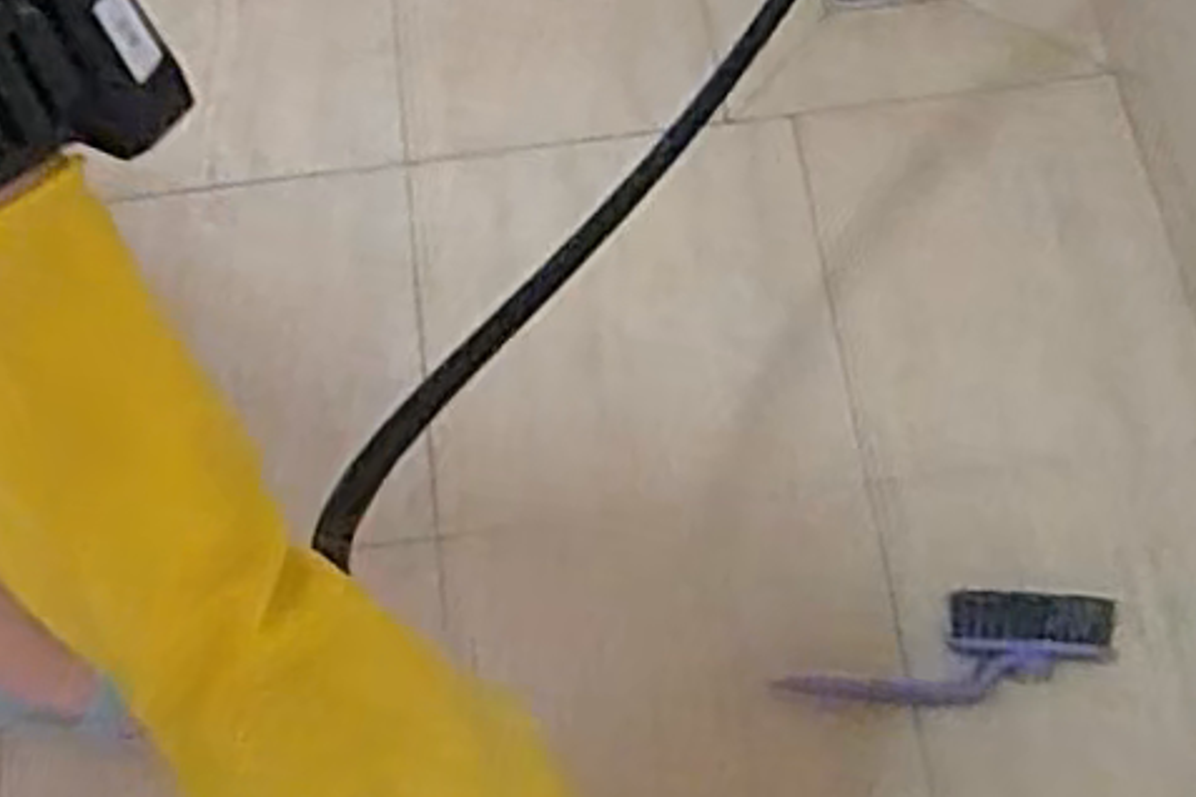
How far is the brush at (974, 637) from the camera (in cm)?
97.9
